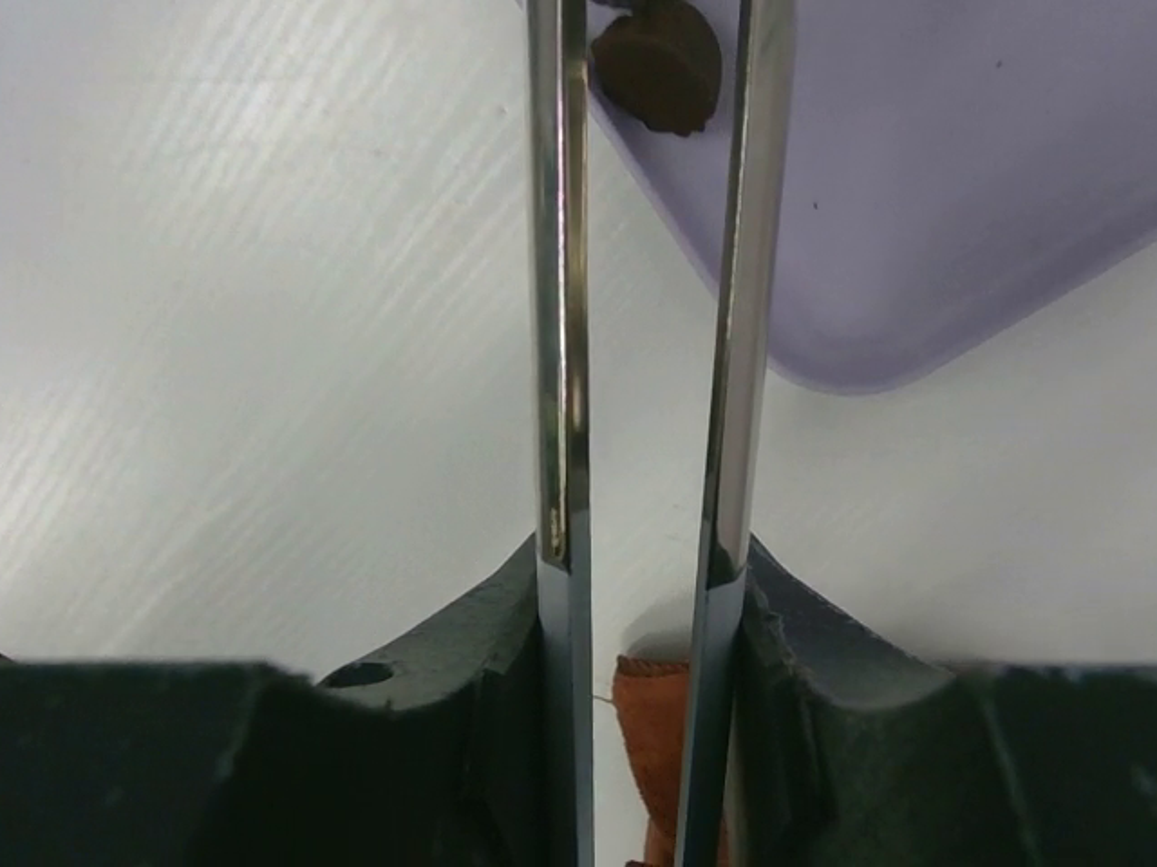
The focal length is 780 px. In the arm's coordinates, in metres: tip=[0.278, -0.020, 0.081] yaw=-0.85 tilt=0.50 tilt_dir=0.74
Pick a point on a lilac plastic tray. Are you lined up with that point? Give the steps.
Lilac plastic tray: at (1022, 130)
Spot straight below the gripper: (646, 393)
Error right in the picture ≈ 0.091 m
Error up in the picture ≈ 0.069 m
Picture right, in the arm's axes = (cos(yaw), sin(yaw)) = (cos(-0.85), sin(-0.85)) = (0.660, -0.751)
Picture up, in the arm's axes = (-sin(yaw), cos(yaw)) = (0.751, 0.660)
Move = error right * picture right + error up * picture up = 0.091 * (0.660, -0.751) + 0.069 * (0.751, 0.660) = (0.112, -0.023) m
Goal = tip + move = (0.278, -0.020) + (0.112, -0.023) = (0.390, -0.043) m
Length of the move = sqrt(0.112^2 + (-0.023)^2) = 0.114 m
Lined up (within 0.02 m)? 0.114 >= 0.02, so no
